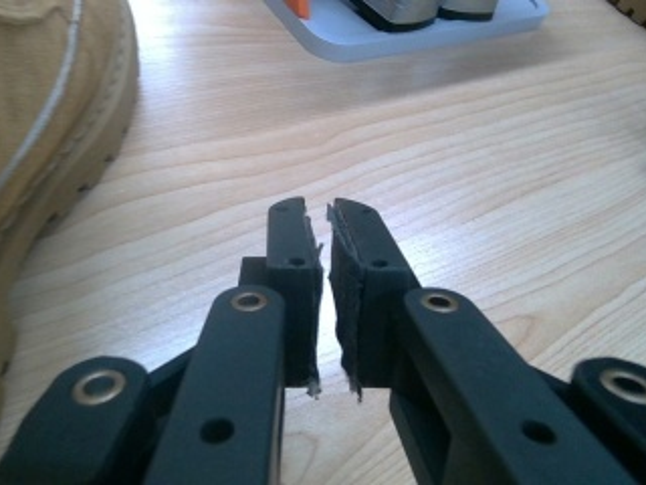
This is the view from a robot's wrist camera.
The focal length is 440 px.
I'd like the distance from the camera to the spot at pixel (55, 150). 13.7 centimetres, roughly.
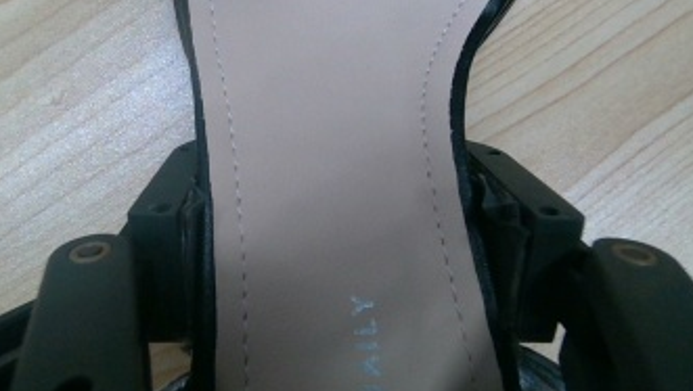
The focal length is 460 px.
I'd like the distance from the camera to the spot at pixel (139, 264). 7.3 centimetres, roughly.
